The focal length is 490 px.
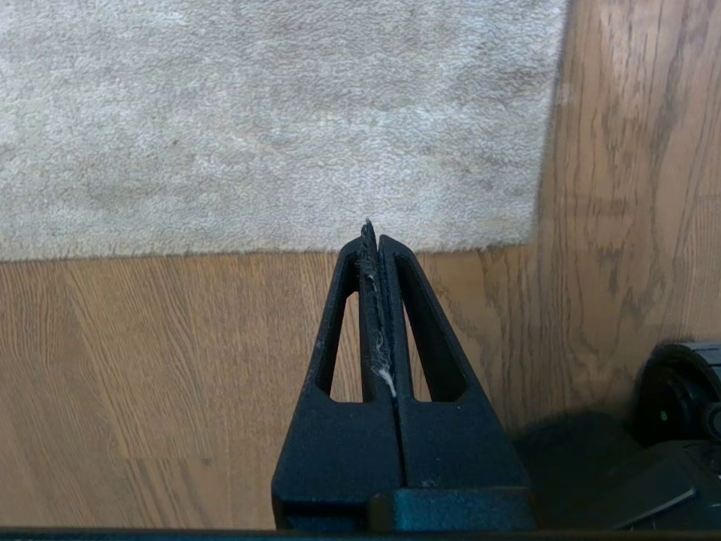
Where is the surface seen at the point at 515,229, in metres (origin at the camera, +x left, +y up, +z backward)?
(-0.146, 0.039, -0.470)

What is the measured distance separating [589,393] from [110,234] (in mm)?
551

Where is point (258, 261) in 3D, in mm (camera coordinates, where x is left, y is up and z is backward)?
(106, 9, -498)

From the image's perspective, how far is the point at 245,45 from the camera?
1.348ft

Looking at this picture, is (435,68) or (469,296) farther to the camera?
(469,296)

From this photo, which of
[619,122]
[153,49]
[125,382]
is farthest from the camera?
[125,382]

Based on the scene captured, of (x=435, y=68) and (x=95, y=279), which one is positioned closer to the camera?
(x=435, y=68)

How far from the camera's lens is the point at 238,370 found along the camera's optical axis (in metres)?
0.55

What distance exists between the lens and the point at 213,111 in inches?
17.01

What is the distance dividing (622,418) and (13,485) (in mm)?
787

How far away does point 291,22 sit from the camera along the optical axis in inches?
15.93

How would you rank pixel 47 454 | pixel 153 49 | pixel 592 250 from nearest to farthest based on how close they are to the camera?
pixel 153 49 → pixel 592 250 → pixel 47 454

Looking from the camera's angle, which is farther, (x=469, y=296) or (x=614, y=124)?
(x=469, y=296)

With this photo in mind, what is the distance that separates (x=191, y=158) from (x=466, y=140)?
252mm

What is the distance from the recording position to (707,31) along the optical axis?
16.57 inches

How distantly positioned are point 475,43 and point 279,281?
0.937 feet

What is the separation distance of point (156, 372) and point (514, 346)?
40.8 cm

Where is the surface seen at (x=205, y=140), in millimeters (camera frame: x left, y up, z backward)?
(143, 120, -441)

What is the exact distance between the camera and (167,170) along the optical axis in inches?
17.81

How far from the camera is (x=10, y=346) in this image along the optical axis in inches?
21.39

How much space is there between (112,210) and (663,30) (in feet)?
1.70

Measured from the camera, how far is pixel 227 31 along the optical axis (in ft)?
1.33

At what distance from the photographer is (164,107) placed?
43.0cm
